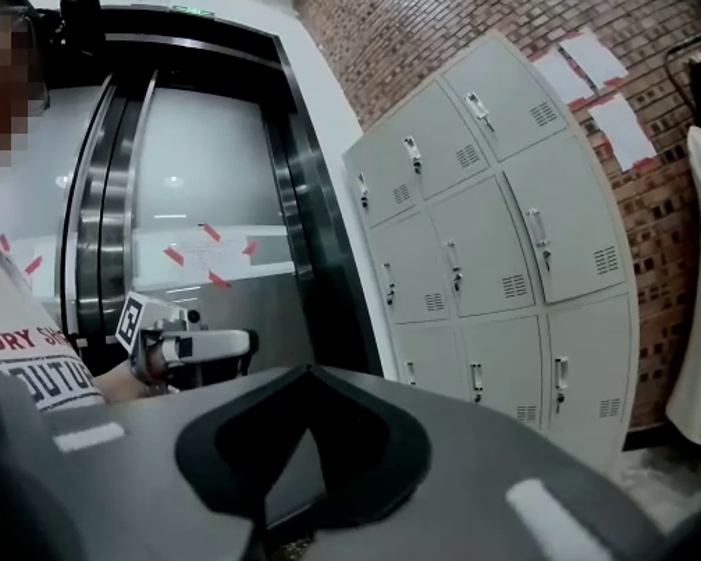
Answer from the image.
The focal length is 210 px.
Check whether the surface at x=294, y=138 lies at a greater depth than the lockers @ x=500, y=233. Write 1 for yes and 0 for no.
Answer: 1
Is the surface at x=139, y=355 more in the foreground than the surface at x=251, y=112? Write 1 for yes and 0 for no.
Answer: 1
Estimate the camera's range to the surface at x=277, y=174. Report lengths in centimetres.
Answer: 101.3 centimetres
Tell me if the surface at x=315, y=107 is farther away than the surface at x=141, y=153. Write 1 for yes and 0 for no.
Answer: 1
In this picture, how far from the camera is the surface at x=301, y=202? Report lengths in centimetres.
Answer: 102.8 centimetres
